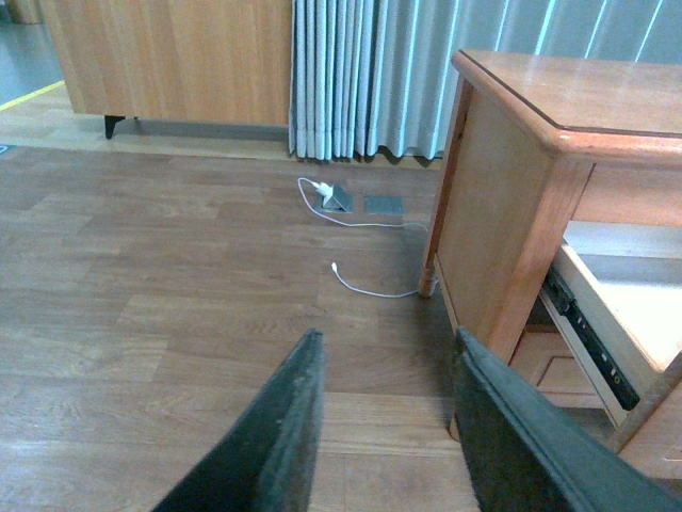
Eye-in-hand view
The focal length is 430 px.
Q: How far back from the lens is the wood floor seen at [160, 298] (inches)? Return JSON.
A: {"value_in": 37.2}
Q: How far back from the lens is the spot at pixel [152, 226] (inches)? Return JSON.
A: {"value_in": 46.8}
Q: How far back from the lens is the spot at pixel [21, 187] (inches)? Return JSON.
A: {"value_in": 53.1}
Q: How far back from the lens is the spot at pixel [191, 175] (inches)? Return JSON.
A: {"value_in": 58.5}
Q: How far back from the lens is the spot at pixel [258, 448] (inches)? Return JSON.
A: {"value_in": 2.5}
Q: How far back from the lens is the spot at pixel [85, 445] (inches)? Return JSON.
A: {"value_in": 25.7}
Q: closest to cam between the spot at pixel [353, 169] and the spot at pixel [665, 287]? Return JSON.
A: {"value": "spot at pixel [665, 287]"}
